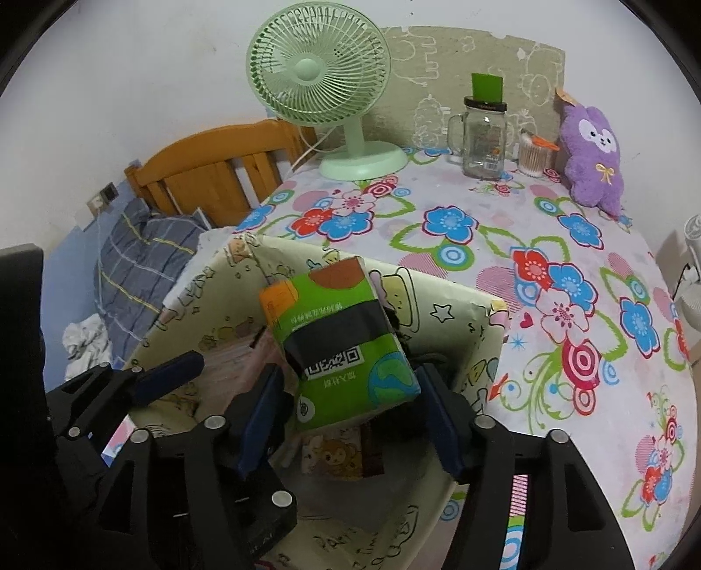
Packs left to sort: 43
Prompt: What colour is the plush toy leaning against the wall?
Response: Purple

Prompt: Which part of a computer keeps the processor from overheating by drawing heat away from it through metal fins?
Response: The heat sink

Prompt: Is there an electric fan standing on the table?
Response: Yes, a fan is standing at the back of the table.

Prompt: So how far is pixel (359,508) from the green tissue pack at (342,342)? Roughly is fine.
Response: About 127 millimetres.

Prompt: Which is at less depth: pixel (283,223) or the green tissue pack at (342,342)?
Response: The green tissue pack at (342,342).

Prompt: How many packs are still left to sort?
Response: There are 43 packs left to sort.

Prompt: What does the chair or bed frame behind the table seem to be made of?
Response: It seems to be made of wood.

